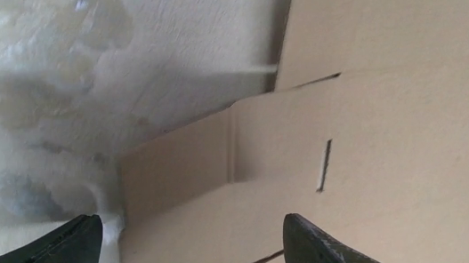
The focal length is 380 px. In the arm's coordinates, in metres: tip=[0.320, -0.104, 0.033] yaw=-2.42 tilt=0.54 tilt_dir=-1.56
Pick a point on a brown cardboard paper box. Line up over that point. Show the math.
Brown cardboard paper box: pixel (394, 147)
Where the gripper would land: (175, 199)
Offset right in the image ≈ 0.120 m
Offset up in the image ≈ 0.006 m
Image right, in the arm's axes = (cos(yaw), sin(yaw)) = (cos(-2.42), sin(-2.42)) = (-0.751, -0.661)
Image up, in the arm's axes = (-sin(yaw), cos(yaw)) = (0.661, -0.751)
Move = offset right * image right + offset up * image up = 0.120 * (-0.751, -0.661) + 0.006 * (0.661, -0.751) = (-0.086, -0.084) m
Goal = tip + move = (0.320, -0.104) + (-0.086, -0.084) = (0.234, -0.188) m
Length of the move = sqrt((-0.086)^2 + (-0.084)^2) = 0.120 m
Lined up before the move (within 0.02 m)? 0.120 >= 0.02, so no
